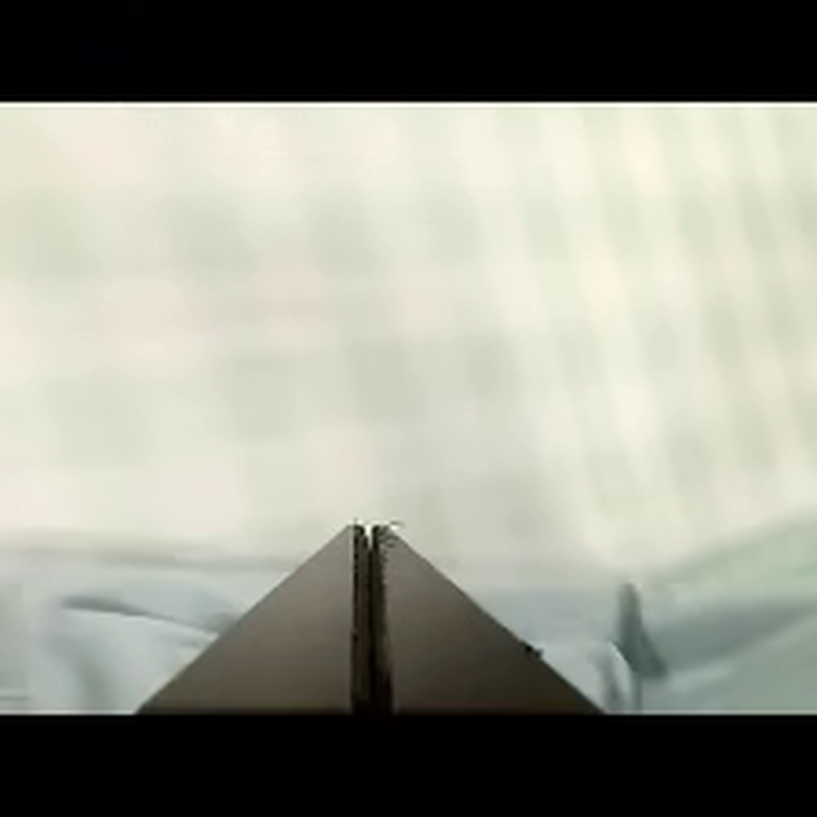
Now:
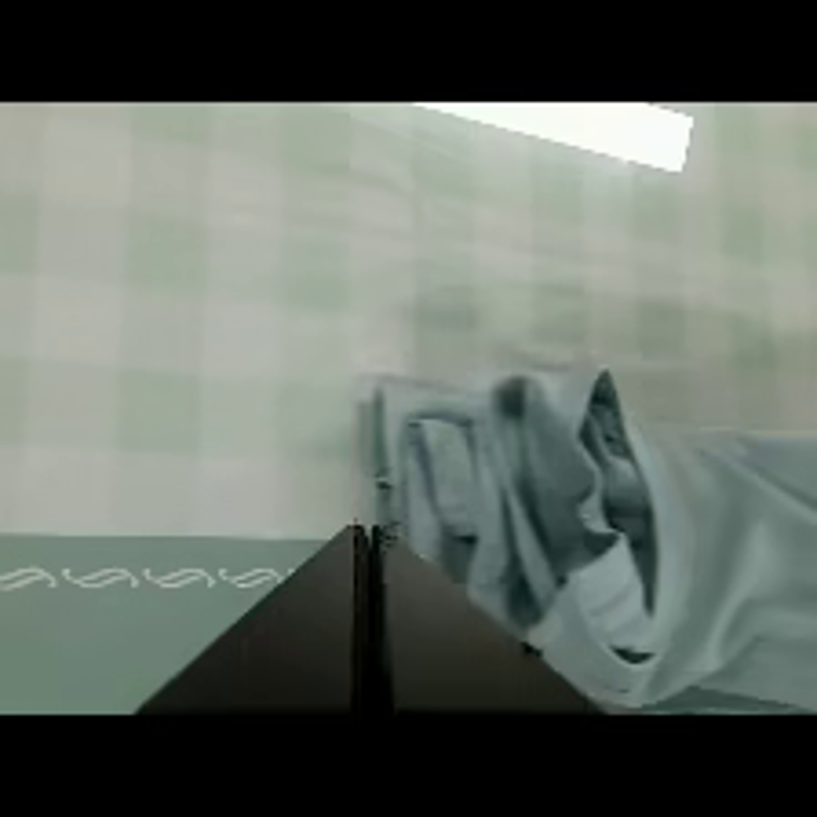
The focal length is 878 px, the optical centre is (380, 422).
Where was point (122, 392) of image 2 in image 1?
out of view
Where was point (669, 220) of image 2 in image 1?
[369, 248]
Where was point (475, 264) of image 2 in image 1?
[123, 366]
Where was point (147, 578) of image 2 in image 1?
out of view
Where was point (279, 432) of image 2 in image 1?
out of view
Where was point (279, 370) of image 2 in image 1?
out of view
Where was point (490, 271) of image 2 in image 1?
[145, 371]
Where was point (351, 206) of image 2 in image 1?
out of view
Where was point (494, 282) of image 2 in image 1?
[152, 384]
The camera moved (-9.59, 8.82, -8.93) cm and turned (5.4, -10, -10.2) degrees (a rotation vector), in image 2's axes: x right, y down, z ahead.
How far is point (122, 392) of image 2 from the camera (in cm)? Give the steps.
Match in image 1: out of view, so can't triangulate
Estimated depth: about 40.0 cm
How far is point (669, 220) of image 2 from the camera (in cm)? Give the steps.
Match in image 1: (369, 248)
Lens distortion: small
With the camera's turn undone = (369, 248) rotated by (-5.4, 10, 10.2) degrees = (546, 345)
Parallax in y = 345 - 220 = 125 px
Pixels from centre = 345 - 422 = -77 px
Depth = (focal length * move down - pixels from centre * move ahead) / parallax = (878 * 8.82 - (-77) * (-8.93)) / 125 = (7743.96 - 687.61) / 125 = 7056.35 / 125 = 56.5 cm
